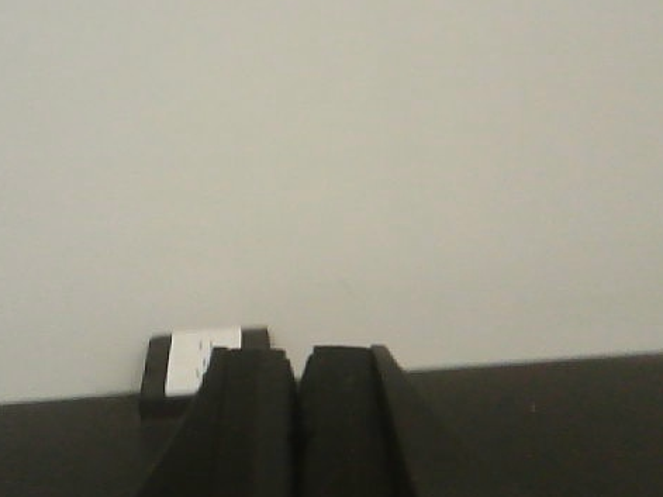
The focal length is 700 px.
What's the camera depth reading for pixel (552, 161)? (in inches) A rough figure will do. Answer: Pixel (552, 161) lies at roughly 34 in from the camera.
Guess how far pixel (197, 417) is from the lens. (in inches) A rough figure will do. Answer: The scene depth at pixel (197, 417) is 4 in.
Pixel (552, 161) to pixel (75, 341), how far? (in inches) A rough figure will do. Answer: The distance from pixel (552, 161) to pixel (75, 341) is 25 in.
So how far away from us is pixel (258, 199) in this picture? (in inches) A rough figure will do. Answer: The z-distance from the camera to pixel (258, 199) is 34 in.
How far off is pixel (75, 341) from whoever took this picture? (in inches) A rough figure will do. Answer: The distance from the camera to pixel (75, 341) comes out to 35 in.
